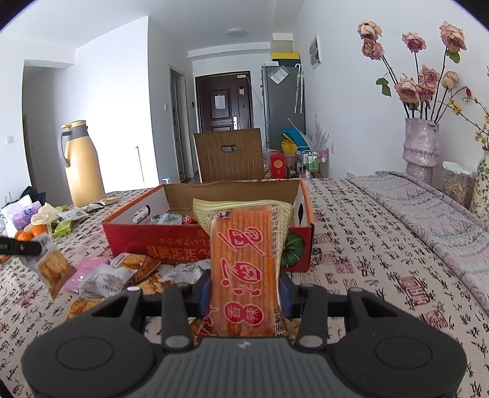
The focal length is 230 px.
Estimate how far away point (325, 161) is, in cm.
198.1
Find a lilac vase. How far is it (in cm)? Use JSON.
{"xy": [420, 154], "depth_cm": 51.4}
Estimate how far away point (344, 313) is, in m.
0.083
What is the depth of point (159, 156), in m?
2.788
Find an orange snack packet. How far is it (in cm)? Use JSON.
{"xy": [248, 232], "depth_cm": 13.0}
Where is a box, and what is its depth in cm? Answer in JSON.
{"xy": [226, 155], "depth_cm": 123.8}
